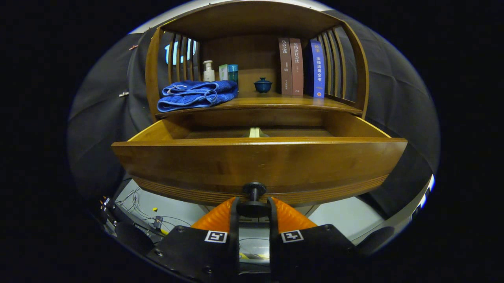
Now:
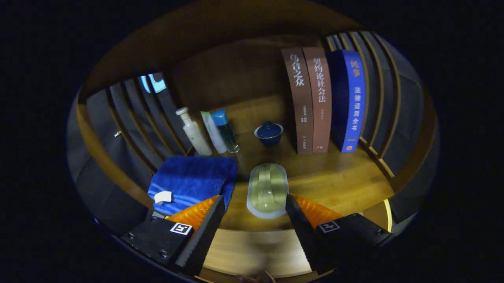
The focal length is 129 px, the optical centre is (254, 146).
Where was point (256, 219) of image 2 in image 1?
[249, 105]
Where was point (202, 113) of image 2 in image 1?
[220, 67]
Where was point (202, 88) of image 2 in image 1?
[222, 58]
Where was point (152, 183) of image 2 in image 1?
[172, 86]
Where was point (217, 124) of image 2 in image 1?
[229, 70]
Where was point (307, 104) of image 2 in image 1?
[288, 62]
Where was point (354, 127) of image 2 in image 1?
[319, 79]
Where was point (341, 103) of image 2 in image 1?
[310, 67]
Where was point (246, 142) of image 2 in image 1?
[245, 92]
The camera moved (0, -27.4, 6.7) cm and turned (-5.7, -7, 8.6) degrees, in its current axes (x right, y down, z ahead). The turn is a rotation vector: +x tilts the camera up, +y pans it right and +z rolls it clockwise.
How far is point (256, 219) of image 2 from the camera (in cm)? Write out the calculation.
Match in image 1: (249, 105)
Lens distortion: too large to triangulate
Estimated depth ≈ 18.8 cm
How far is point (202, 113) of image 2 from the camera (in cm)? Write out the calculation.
Match in image 1: (220, 67)
Lens distortion: too large to triangulate
Estimated depth ≈ 31.8 cm
